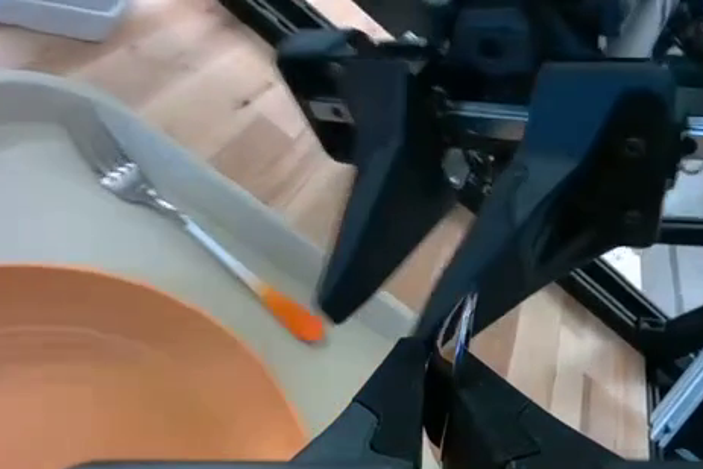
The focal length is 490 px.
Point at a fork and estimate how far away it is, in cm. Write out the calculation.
Pixel: (125, 179)
Endpoints: (74, 127), (310, 342)
Apparent span = √((310 − 74)² + (342 − 127)²) = 319 px
Actual span ≈ 20.5 cm
Distance from the camera = focal length × actual span ÷ apparent span = 490 × 20.5 ÷ 319 = 31.5 cm
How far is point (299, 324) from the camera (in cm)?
33.3
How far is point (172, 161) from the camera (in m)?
0.324
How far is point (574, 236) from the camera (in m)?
0.146
